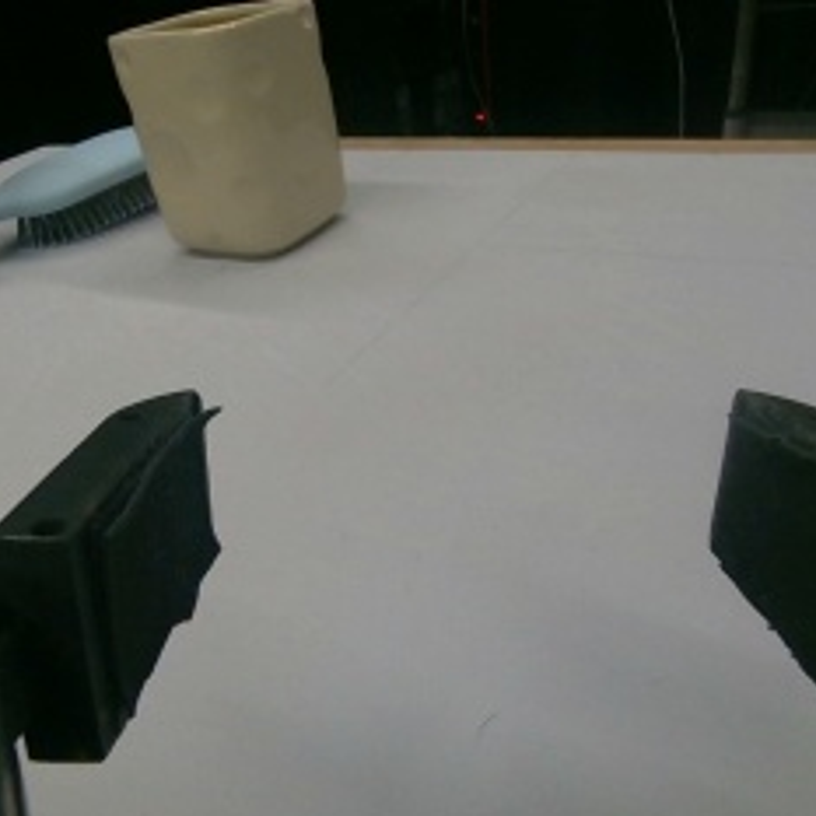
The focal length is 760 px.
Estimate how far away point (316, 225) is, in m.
0.40
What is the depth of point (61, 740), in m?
0.07
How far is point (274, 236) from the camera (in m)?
0.38
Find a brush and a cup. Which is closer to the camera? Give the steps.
Brush: at (78, 190), depth ~ 43.8 cm
Cup: at (225, 85), depth ~ 33.4 cm
Comparison: 33.4 < 43.8
Closer: cup
